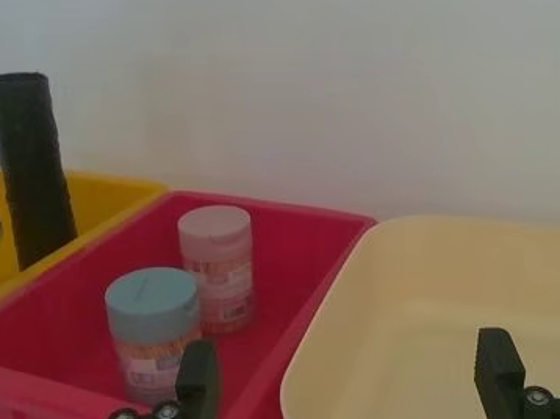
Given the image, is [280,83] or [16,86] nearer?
[16,86]

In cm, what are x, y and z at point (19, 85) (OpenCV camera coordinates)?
(-17.8, -8.6, 43.7)

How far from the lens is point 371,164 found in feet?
1.631

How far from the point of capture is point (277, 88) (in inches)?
19.90

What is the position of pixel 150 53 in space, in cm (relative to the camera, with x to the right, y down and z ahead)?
(-11.0, -13.4, 54.1)

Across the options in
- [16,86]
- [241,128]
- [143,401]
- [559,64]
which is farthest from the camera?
[241,128]

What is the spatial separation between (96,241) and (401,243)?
8.36 inches

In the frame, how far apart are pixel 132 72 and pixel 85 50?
0.050m

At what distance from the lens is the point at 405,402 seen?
1.209 feet

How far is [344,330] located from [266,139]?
21.3 centimetres

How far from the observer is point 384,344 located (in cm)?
41.7

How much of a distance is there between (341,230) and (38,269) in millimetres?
203

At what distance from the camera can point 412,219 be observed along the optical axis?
434 mm

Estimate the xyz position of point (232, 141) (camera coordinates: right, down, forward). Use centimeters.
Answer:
(-4.1, -5.9, 54.2)

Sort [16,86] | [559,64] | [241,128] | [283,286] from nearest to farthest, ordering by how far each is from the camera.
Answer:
[559,64], [16,86], [283,286], [241,128]

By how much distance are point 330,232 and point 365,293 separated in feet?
0.197

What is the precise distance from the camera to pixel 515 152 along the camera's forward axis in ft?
1.449

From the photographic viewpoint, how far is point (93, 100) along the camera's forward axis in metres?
0.584

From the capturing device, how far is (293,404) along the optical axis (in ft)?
0.925

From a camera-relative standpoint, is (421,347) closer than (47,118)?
Yes

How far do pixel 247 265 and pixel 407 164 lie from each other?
15.5cm

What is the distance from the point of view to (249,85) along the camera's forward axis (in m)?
0.515
